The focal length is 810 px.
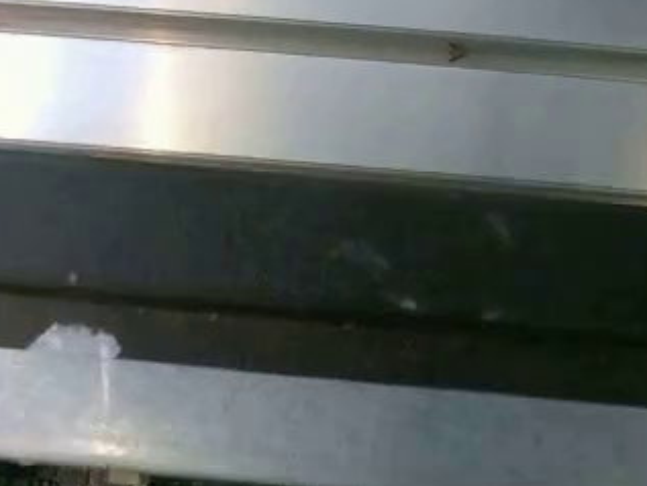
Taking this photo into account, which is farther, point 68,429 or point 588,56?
point 588,56

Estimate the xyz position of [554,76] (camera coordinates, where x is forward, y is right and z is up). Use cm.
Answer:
(23.0, 6.5, 4.7)

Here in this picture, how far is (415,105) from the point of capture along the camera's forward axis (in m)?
0.230

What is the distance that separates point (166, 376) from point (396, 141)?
0.609ft

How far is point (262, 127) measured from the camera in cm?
22.9

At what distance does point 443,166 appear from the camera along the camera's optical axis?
8.96 inches

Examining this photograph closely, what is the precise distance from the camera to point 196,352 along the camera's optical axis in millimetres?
49

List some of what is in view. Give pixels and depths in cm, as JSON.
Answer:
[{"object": "case wall", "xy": [352, 239], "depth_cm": 4.8}]

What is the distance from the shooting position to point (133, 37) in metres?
0.233

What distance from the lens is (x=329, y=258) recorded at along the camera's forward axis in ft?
0.156

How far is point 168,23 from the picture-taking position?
23.3 centimetres

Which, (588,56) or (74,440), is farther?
(588,56)

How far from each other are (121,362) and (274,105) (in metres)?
0.187

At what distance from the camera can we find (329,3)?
0.760 ft

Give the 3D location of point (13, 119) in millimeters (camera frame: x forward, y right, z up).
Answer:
(230, -87, 34)

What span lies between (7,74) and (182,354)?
0.207m

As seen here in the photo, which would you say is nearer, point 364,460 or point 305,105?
point 364,460
